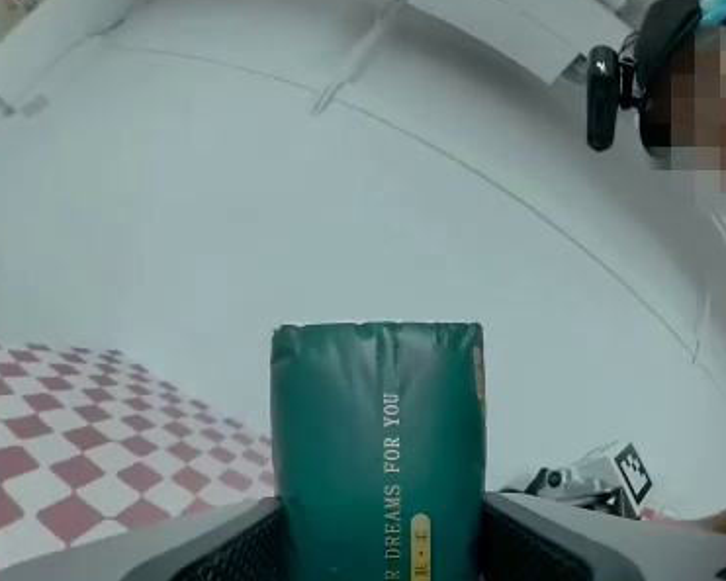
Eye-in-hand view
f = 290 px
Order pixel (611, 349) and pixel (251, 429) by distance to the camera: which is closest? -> pixel (251, 429)
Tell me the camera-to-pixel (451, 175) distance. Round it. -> approximately 1.25 m
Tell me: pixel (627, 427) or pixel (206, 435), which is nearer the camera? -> pixel (206, 435)
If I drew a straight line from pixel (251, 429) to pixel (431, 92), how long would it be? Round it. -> approximately 1.70 m
